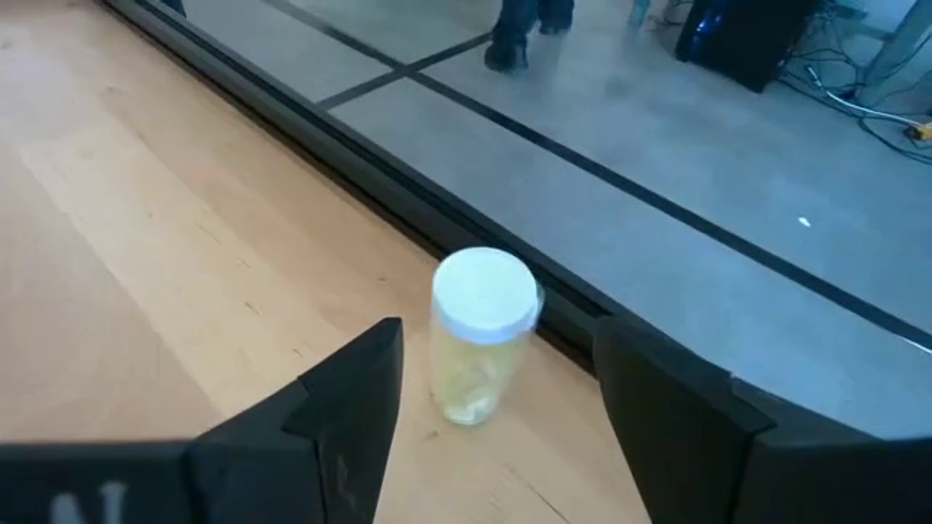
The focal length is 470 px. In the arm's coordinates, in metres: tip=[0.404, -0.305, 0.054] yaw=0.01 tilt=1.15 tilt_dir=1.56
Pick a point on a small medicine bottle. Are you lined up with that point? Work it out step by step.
Small medicine bottle: pixel (481, 350)
Spot straight below the gripper: (503, 361)
Gap right in the picture ~ -0.005 m
Gap up in the picture ~ 0.004 m
Picture right, in the arm's axes = (cos(yaw), sin(yaw)) = (cos(0.01), sin(0.01)) = (1.000, 0.010)
Picture up, in the arm's axes = (-sin(yaw), cos(yaw)) = (-0.010, 1.000)
Move = gap right * picture right + gap up * picture up = -0.005 * (1.000, 0.010) + 0.004 * (-0.010, 1.000) = (-0.005, 0.004) m
Goal = tip + move = (0.404, -0.305) + (-0.005, 0.004) = (0.399, -0.301) m
Length of the move = sqrt((-0.005)**2 + 0.004**2) = 0.006 m
Lined up (within 0.02 m)? 0.006 < 0.02, so yes
